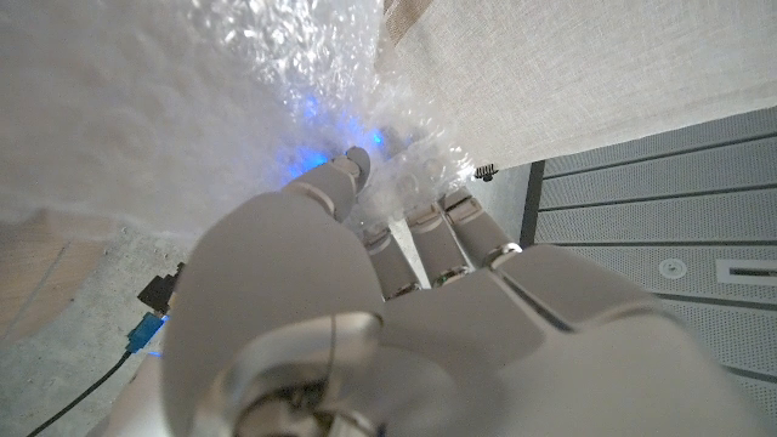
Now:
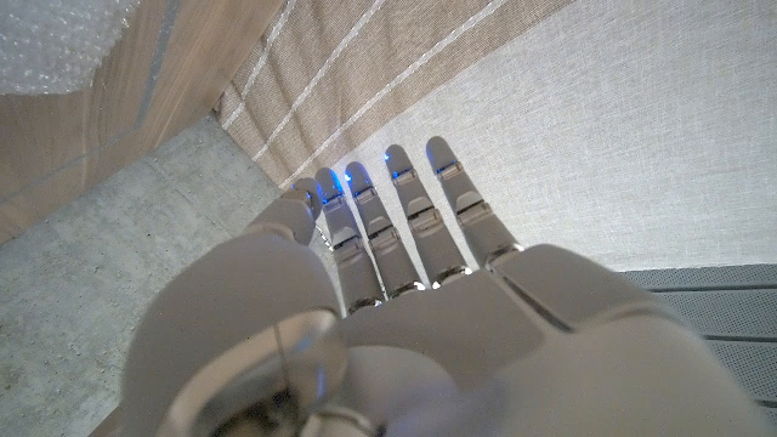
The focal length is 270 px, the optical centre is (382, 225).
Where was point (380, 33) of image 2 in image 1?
out of view
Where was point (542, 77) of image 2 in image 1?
out of view
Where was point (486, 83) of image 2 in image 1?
out of view
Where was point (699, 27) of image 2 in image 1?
out of view
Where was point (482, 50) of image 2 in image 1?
out of view
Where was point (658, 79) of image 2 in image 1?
out of view
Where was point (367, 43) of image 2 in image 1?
out of view
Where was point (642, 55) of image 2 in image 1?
out of view
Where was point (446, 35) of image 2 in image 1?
out of view
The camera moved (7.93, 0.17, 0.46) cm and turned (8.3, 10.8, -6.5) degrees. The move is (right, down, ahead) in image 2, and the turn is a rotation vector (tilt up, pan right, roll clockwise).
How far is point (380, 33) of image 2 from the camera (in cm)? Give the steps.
Same point in image 1: out of view, so can't triangulate
Depth: about 51.4 cm
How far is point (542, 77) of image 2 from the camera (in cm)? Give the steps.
Same point in image 1: out of view, so can't triangulate
Depth: about 48.5 cm
